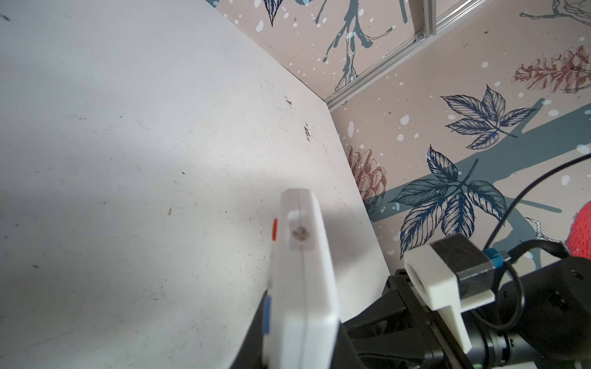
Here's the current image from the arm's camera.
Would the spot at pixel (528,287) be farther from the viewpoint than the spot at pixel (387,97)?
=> No.
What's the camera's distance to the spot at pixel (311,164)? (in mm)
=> 526 mm.
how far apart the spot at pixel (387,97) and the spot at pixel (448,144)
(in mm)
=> 269 mm.
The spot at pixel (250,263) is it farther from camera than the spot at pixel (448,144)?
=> No.
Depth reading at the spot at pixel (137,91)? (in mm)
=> 233 mm.
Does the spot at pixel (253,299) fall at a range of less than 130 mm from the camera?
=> No.
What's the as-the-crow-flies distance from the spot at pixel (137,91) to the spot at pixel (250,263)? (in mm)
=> 230 mm.
